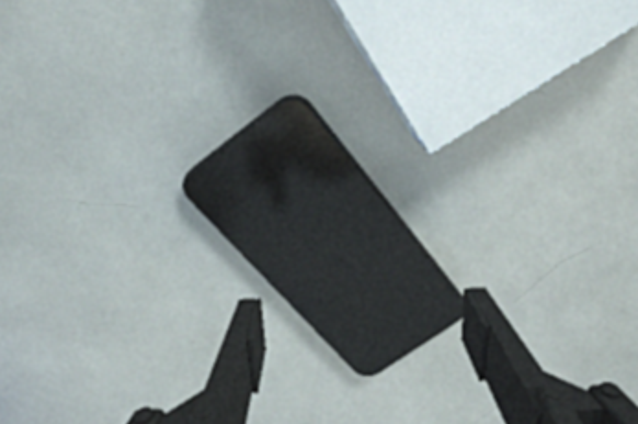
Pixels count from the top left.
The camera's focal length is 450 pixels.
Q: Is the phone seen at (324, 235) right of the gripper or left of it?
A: left
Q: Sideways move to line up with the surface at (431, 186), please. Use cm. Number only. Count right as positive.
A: 4.2
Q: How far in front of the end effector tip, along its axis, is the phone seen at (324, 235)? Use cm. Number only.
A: 6.7
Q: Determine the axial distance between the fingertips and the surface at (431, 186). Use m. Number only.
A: 0.077
